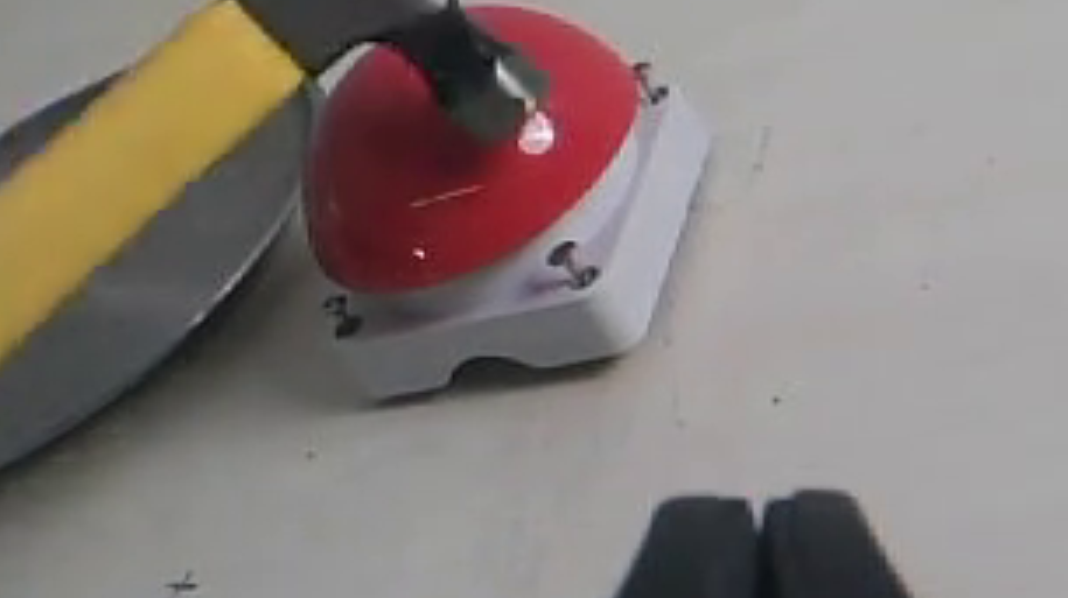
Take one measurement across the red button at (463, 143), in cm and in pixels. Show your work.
True span ≈ 9.0 cm
Endpoints: (304, 212), (633, 71)
Apparent span = √((633 − 304)² + (212 − 71)²) = 358 px
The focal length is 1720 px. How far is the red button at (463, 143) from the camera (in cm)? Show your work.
Depth = focal length × true span / apparent span = 1720 × 9.0 / 358 = 43.2 cm
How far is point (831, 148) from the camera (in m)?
0.45
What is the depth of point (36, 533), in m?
0.47
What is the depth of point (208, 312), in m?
0.50
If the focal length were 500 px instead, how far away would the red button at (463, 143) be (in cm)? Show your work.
Depth = focal length × true span / apparent span = 500 × 9.0 / 358 = 12.6 cm
